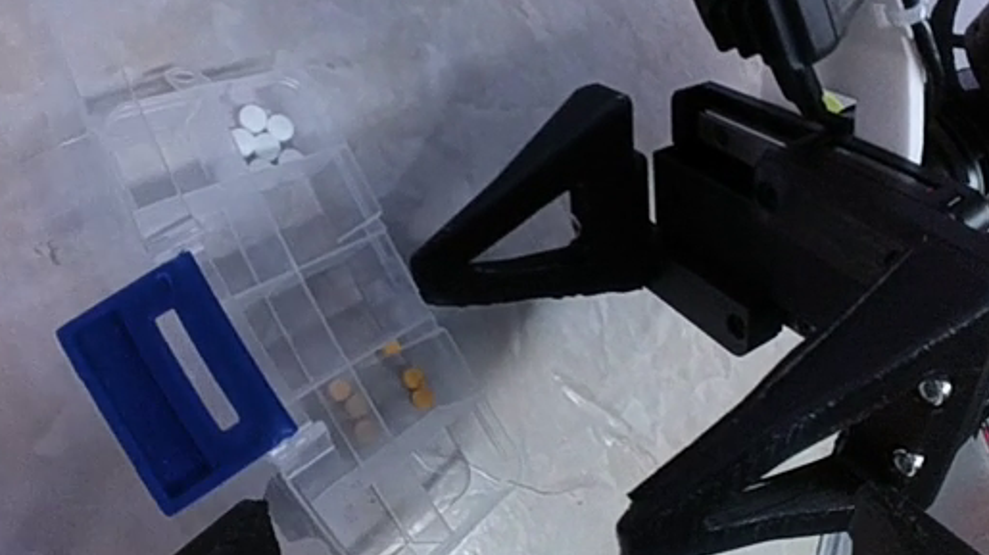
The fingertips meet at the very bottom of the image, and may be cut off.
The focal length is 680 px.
Question: find the forward offset of the box at column 338, row 300 from the fingertips along the gripper's axis
(Unit: mm)
Answer: 85 mm.

Question: Give the lateral move that would center the gripper on the box at column 338, row 300. (Unit: mm)
Answer: 60 mm to the left.

